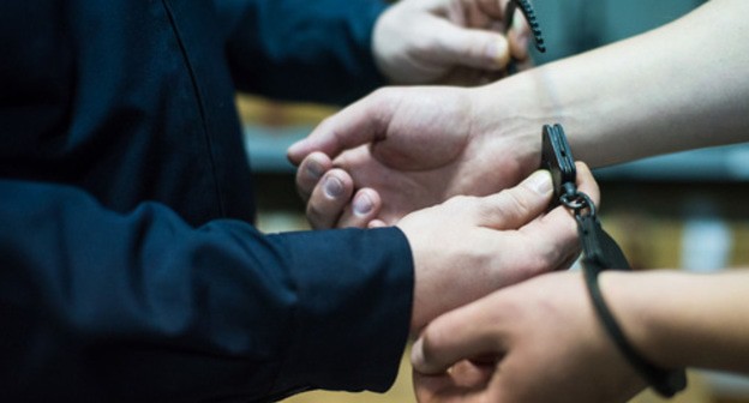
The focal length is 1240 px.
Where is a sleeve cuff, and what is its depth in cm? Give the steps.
Position in the image: (349, 310)
Edges: (335, 389), (363, 230)
Apparent size = √((363 - 335)² + (389 - 230)²) = 161 px
Physical size ≈ 10.0 cm
Distance = focal length · physical size / apparent size = 1240 · 10.0 / 161 = 77.0 cm
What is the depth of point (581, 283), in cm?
73.0
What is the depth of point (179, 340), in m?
0.744
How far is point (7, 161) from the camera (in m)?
0.798
